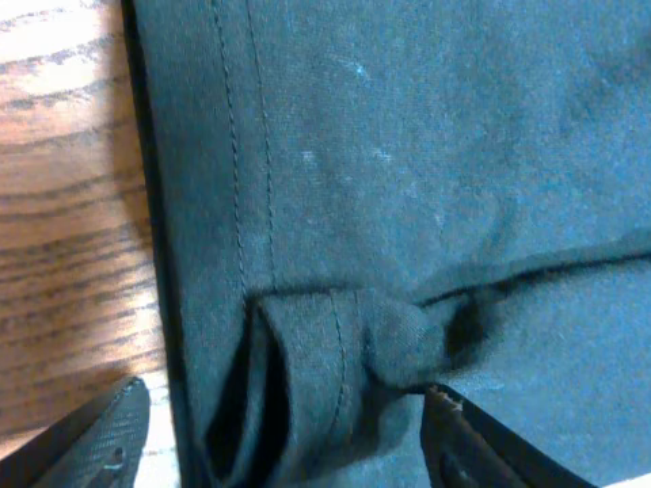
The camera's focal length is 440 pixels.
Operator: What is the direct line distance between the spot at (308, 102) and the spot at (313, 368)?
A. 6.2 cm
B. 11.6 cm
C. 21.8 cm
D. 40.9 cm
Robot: A
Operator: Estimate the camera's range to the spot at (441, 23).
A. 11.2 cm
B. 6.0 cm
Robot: A
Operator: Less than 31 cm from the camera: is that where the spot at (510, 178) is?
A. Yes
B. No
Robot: A
